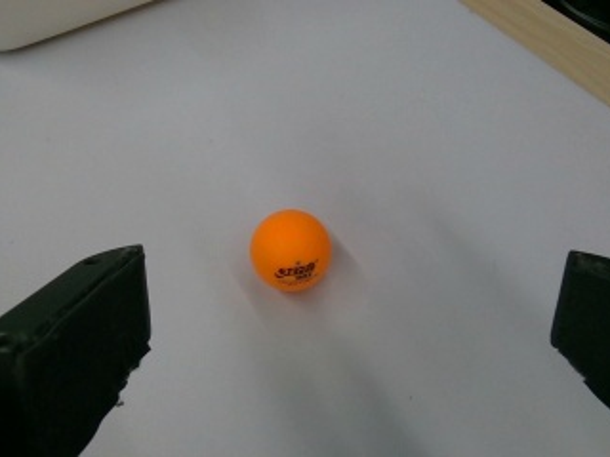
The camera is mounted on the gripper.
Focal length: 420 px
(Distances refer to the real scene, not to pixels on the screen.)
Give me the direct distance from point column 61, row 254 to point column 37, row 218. Close to 0.031 m.
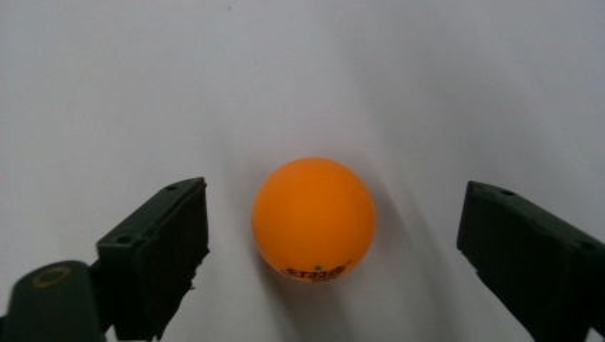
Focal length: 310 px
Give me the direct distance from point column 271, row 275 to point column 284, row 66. Close to 0.088 m.
